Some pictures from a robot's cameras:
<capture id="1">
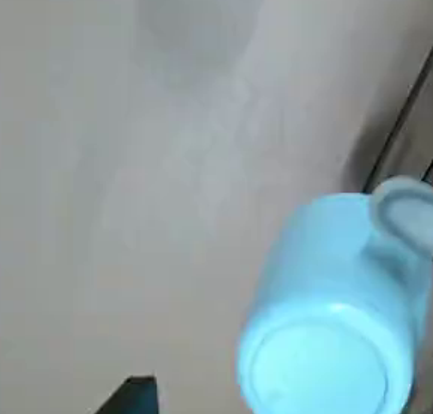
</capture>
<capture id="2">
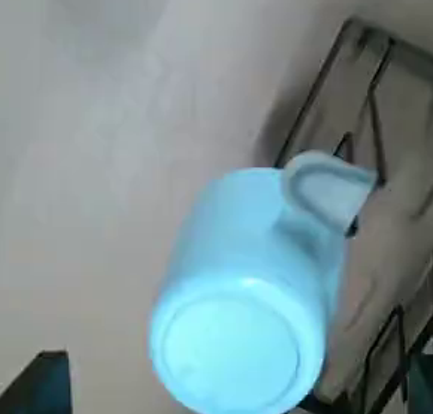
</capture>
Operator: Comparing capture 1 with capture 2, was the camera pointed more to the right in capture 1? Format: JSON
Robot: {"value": "no"}
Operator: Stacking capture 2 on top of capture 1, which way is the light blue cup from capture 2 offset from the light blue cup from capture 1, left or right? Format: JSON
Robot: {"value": "left"}
